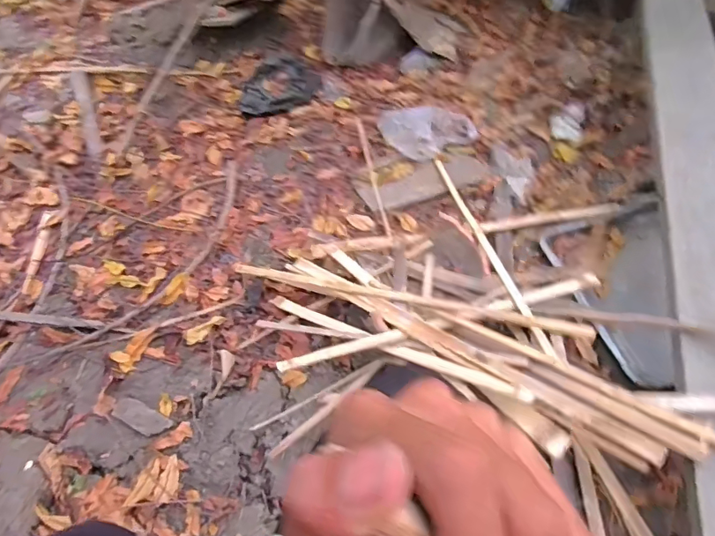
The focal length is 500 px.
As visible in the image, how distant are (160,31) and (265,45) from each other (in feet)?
1.201

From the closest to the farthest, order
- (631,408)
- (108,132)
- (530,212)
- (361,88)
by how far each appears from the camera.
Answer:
(631,408)
(530,212)
(108,132)
(361,88)

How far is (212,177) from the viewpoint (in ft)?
4.437

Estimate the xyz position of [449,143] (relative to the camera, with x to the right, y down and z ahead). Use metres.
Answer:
(0.243, -0.336, 1.367)

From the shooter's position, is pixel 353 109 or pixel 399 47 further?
pixel 399 47

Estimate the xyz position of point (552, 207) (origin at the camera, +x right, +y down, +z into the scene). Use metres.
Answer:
(0.457, -0.143, 1.222)

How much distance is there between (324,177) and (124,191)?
1.813ft

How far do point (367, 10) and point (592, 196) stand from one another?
0.909 metres

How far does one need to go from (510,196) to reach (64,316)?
1.081 meters

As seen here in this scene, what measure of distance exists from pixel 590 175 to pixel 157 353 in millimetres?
1106

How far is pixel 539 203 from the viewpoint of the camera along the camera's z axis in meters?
1.232

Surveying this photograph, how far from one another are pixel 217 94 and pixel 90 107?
1.277 feet

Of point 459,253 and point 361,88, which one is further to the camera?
point 361,88

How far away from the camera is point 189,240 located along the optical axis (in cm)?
122.2

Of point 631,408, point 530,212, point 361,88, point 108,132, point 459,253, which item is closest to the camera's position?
point 631,408

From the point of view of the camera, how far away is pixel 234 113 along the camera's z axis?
1542mm

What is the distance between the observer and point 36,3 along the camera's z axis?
1.783 m

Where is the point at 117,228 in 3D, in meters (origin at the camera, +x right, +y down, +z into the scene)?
(-0.618, -0.101, 1.233)

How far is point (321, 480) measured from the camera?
118 mm

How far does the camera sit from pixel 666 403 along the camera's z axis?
0.687 m

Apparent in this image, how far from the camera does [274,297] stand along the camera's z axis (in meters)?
1.078

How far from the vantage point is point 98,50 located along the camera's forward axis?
5.240 ft

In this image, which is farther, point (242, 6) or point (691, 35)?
point (242, 6)
